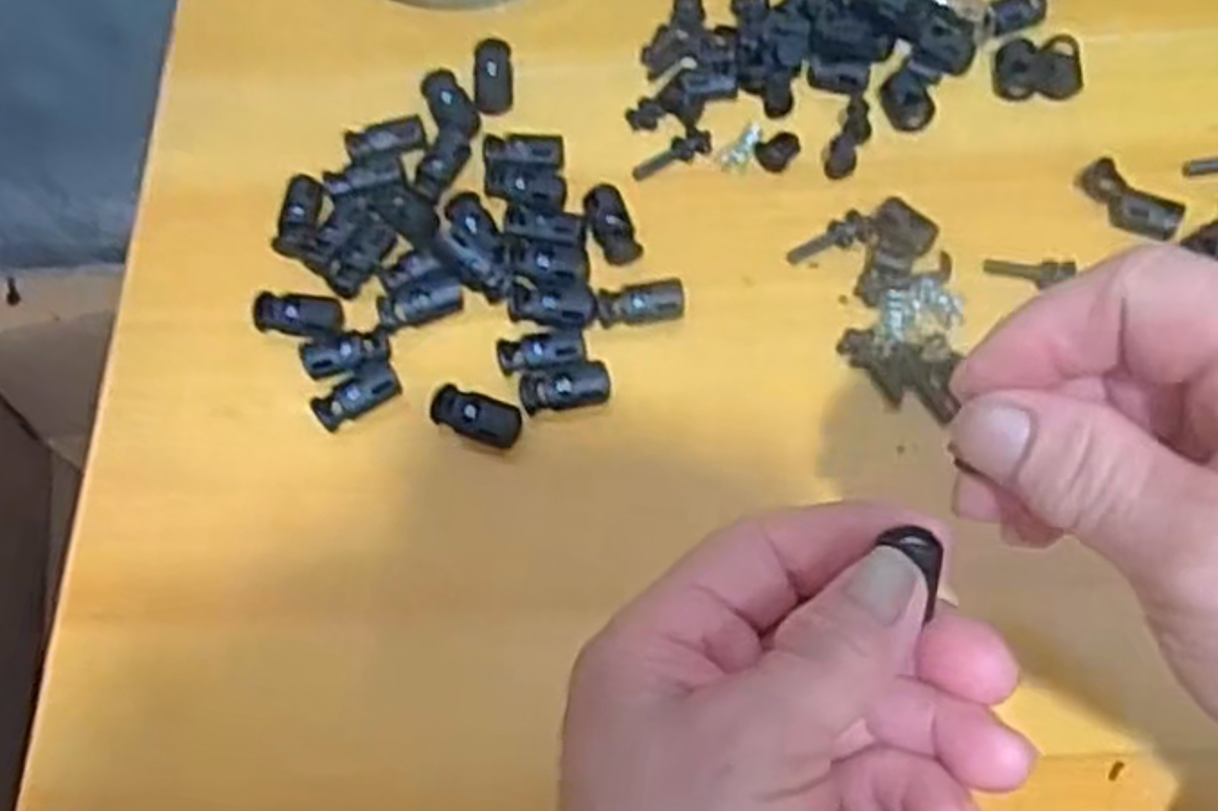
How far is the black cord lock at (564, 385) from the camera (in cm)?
36.3
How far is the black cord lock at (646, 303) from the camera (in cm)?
37.4
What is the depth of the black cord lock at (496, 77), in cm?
41.4
